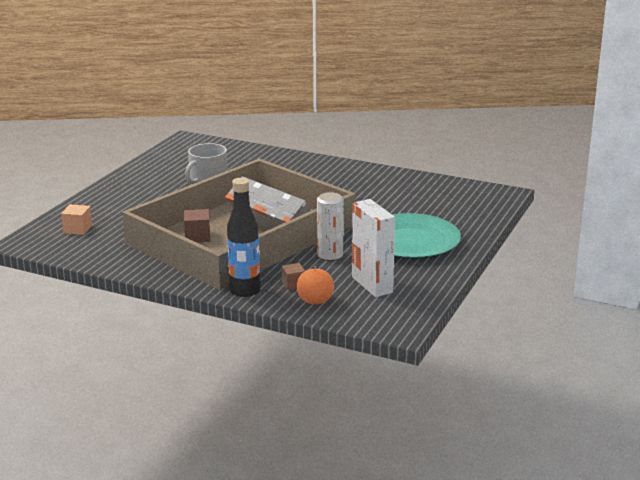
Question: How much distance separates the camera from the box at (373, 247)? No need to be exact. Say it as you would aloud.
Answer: Two hundred five centimetres

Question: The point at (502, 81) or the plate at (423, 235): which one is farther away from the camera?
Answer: The point at (502, 81)

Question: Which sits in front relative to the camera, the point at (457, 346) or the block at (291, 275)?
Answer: The block at (291, 275)

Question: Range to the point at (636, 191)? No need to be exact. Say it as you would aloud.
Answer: Three hundred eight centimetres

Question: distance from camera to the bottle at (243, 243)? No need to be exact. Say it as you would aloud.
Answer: Two hundred five centimetres

